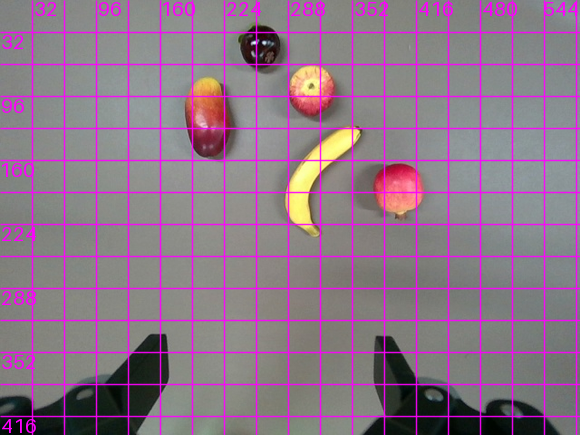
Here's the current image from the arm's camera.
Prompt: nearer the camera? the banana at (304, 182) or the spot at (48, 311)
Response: banana at (304, 182)

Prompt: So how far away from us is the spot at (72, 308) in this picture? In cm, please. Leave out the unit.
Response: 64.9

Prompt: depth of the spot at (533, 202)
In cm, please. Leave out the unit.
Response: 58.7

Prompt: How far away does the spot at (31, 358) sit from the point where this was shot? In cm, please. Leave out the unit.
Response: 66.8

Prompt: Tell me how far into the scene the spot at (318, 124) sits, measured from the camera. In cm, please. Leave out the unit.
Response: 58.1

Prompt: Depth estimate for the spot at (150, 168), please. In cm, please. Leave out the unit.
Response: 60.2

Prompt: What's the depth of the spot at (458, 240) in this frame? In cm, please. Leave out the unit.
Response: 60.2

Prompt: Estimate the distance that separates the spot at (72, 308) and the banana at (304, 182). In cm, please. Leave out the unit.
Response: 49.2

